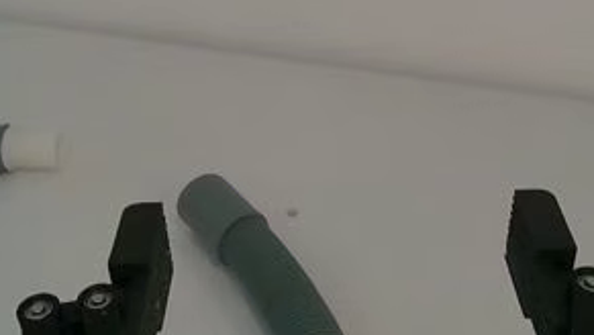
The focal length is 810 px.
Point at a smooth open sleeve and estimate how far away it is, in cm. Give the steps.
Location: (217, 209)
Opposite edges: (247, 301), (301, 266)
Size in pixels = sqrt((301 - 247)^2 + (301 - 266)^2) = 64 px
True size ≈ 2.5 cm
Distance from the camera = focal length * true size / size in pixels = 810 * 2.5 / 64 = 31.6 cm
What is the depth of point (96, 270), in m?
0.340
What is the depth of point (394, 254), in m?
0.342
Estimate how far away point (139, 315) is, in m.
0.155
